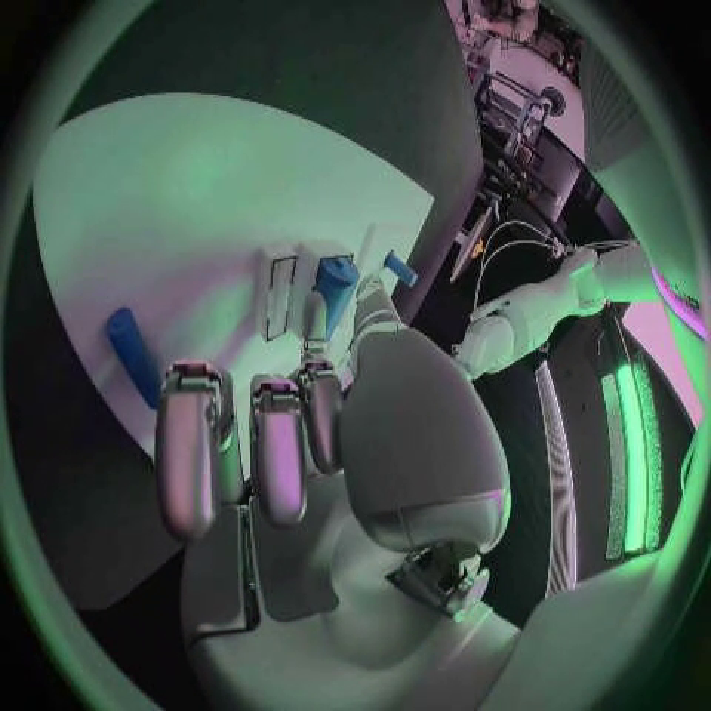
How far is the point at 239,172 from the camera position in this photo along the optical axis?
0.240 ft

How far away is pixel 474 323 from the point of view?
0.352 meters

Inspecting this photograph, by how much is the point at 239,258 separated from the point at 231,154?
0.156 ft

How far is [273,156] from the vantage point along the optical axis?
3.19 inches

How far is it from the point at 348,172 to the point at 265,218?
70mm

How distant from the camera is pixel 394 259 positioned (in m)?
0.236

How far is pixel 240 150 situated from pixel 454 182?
15.38 inches

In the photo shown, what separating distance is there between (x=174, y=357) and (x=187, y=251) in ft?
0.179

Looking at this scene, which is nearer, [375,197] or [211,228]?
[211,228]

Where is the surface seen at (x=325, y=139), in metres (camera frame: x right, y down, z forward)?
(-0.016, -0.106, 0.096)

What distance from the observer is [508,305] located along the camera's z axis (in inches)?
12.62

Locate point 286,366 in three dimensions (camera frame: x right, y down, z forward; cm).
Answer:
(-7.1, 1.1, 21.2)

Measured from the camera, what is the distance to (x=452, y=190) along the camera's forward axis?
317 mm

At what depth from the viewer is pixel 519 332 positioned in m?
0.300

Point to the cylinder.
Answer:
(129, 351)

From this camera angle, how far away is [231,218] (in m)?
0.084

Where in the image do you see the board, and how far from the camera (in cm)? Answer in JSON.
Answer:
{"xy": [193, 222], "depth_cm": 6.9}

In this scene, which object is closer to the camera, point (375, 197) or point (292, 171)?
point (292, 171)

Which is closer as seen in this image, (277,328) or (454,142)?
(277,328)
